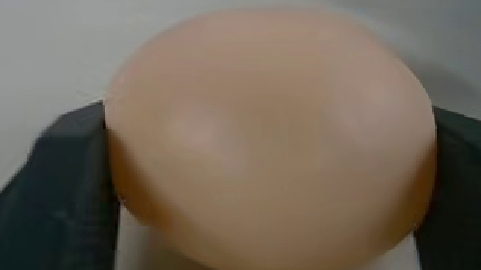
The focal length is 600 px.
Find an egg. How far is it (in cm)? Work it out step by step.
Position in the image: (272, 141)
Endpoints: (110, 144), (436, 144)
Size in pixels = 436 - 110 = 326 px
Physical size ≈ 4.6 cm
Distance = focal length * physical size / size in pixels = 600 * 4.6 / 326 = 8.5 cm
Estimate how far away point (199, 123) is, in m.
0.082
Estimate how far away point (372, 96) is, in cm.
8.3
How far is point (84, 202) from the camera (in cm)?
7.2
